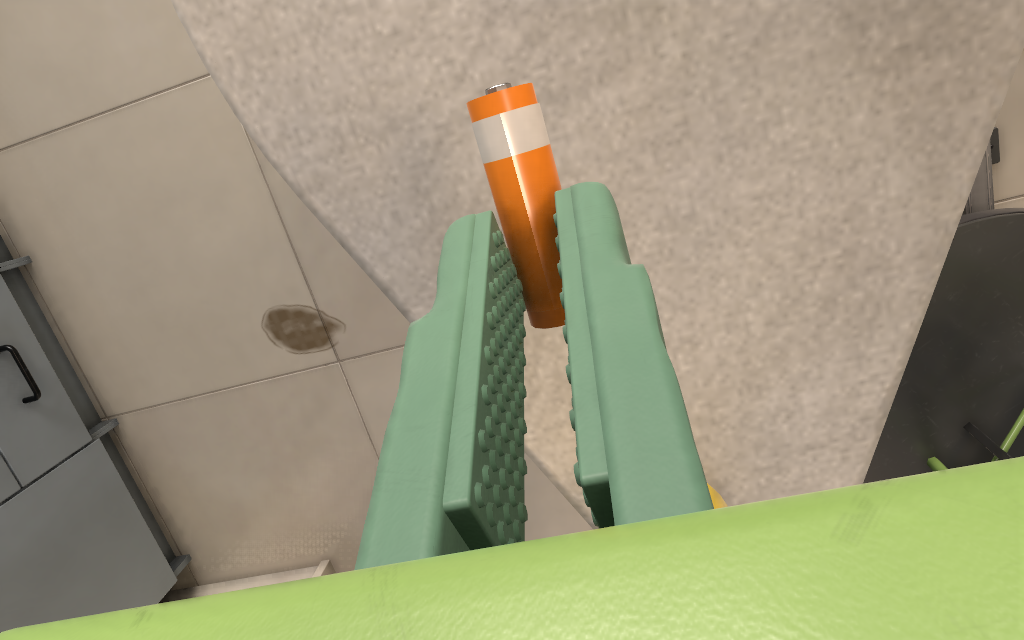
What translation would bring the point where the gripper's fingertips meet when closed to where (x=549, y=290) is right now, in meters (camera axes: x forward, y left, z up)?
(-0.013, -0.002, -0.020)

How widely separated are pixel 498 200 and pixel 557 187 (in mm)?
12

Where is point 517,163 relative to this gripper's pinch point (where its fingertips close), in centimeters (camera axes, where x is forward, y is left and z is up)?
(-2.1, 0.5, 0.5)

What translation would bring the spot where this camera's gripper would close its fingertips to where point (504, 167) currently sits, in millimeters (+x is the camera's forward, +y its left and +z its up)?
(-20, 7, 4)

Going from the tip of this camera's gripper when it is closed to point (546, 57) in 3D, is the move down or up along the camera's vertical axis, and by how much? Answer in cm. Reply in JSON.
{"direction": "up", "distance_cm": 8.6}

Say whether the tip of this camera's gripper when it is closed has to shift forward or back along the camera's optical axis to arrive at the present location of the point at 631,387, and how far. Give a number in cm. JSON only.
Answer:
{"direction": "back", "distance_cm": 6.8}

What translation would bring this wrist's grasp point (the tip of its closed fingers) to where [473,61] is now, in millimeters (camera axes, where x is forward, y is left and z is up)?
(127, 22, 86)

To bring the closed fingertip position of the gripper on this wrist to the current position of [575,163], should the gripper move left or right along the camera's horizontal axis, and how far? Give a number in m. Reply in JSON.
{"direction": "right", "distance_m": 0.023}

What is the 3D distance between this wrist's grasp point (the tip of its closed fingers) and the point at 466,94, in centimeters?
15.3

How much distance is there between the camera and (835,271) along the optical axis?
0.282 meters

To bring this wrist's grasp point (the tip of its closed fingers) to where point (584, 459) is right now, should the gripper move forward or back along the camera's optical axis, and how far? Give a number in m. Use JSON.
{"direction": "back", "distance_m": 0.073}

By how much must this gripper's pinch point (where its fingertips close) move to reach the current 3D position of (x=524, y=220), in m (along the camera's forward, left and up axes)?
(-0.017, 0.003, -0.006)

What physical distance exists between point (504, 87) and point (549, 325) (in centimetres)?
4.9

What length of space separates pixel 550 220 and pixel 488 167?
1.7cm

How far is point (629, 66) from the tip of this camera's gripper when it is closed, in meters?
0.152

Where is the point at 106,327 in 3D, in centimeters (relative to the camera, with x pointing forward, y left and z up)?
(136.6, 89.1, -1.6)

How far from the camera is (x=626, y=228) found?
287mm

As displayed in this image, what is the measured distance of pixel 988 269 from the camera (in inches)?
33.95

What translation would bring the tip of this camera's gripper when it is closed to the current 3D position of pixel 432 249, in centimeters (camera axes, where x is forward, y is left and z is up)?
(15.7, 4.4, 0.8)

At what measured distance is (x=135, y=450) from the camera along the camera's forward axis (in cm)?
147.1
